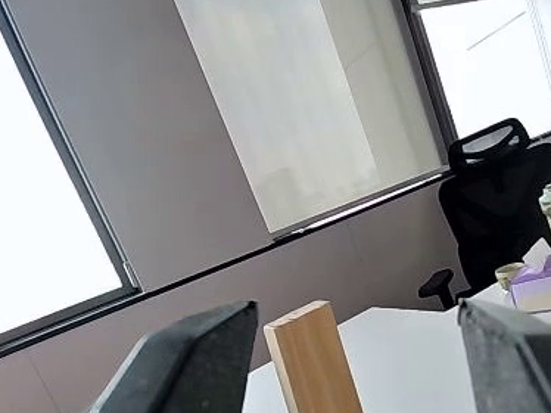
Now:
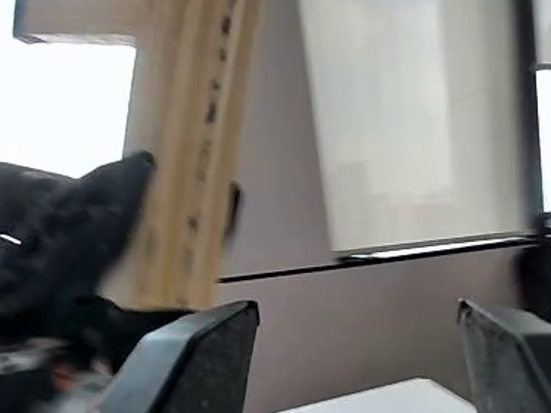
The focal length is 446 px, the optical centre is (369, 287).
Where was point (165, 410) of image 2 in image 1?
on the gripper
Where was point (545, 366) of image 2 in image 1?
on the gripper
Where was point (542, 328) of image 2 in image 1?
on the gripper
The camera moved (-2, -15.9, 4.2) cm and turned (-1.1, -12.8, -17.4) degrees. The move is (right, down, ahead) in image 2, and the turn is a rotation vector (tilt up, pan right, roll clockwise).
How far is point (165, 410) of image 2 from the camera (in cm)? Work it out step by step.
Match in image 1: it moves with the camera, so can't triangulate
Depth ~ 6.3 cm
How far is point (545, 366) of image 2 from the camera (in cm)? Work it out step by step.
Match in image 1: it moves with the camera, so can't triangulate
Depth ~ 6.6 cm
